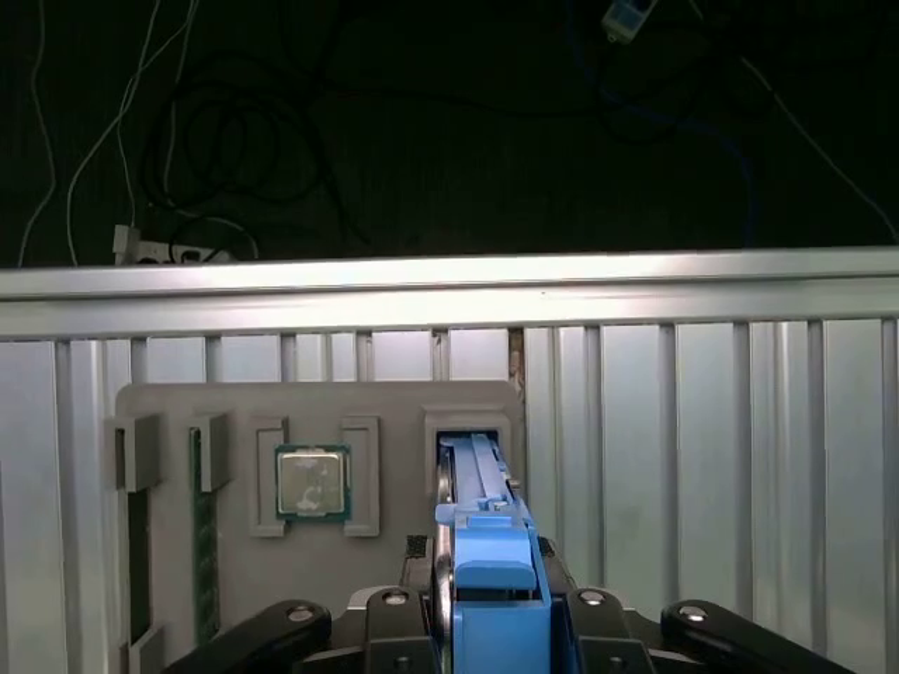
Input: How much jaw opening does the processor chip at <312, 482> require in meters? Round it. Number only.
Output: 0.04
Input: Please report the distance between the lens and the processor chip at <312, 482>. [meters] Round it. Number only.
Output: 0.27
Input: quick check: the grey holder tray at <464, 402> or the disk at <485, 556> closer to cam?
Output: disk
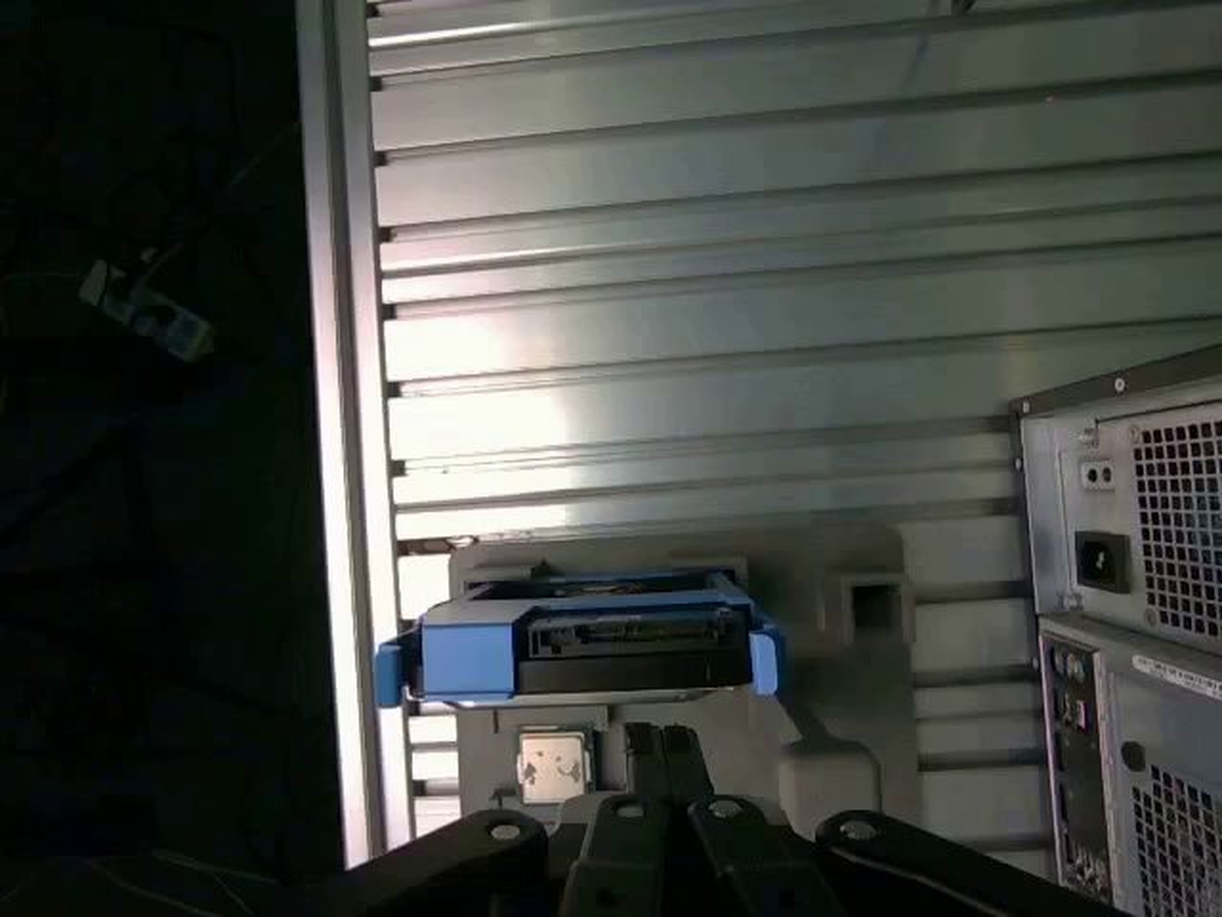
Input: How much jaw opening does the small square chip at <550, 767> require in meters? Round it. Number only.
Output: 0.04
Input: Please report the distance between the lens and the fixture at <841, 763>. [meters] Round it. Number only.
Output: 0.22
Input: quick check: the small square chip at <550, 767> or the disk at <575, 652> closer to cam?
Output: disk
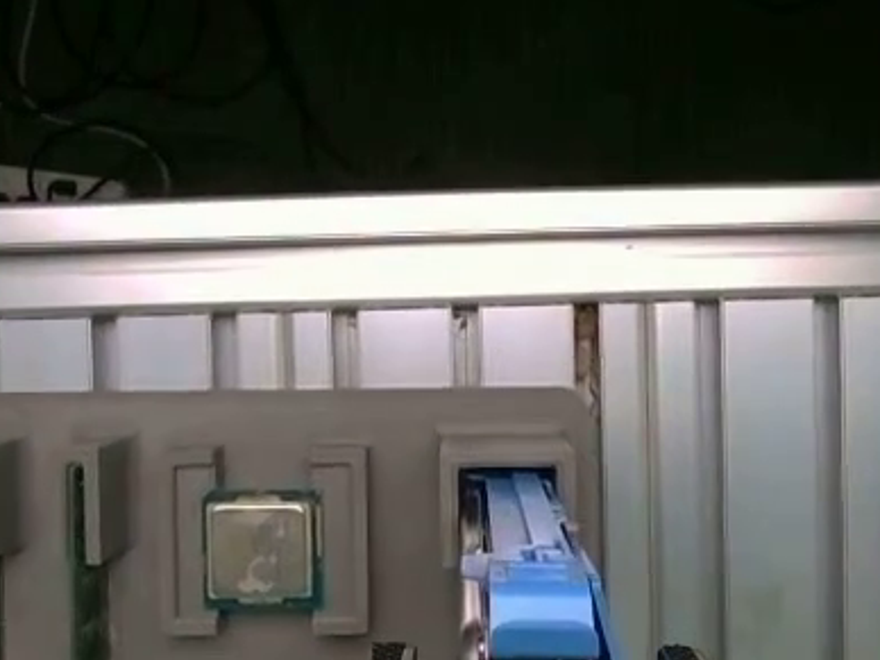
Input: Please report the distance between the lens and the grey holder at <413, 422>. [meters] Round it. Number only.
Output: 0.29
